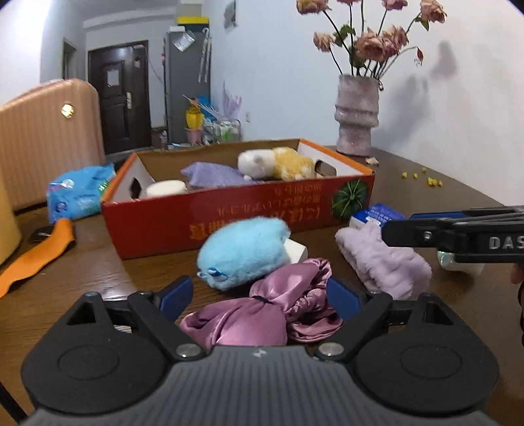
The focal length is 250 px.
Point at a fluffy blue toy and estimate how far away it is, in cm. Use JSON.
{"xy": [242, 252], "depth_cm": 19.4}
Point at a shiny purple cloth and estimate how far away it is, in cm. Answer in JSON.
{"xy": [262, 311], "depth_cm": 14.1}
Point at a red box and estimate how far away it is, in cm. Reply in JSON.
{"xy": [158, 228], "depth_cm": 23.7}
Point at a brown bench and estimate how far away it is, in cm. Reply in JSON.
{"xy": [442, 203], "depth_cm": 38.9}
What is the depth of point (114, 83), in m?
3.325
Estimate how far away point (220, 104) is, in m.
2.392
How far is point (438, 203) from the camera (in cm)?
38.8
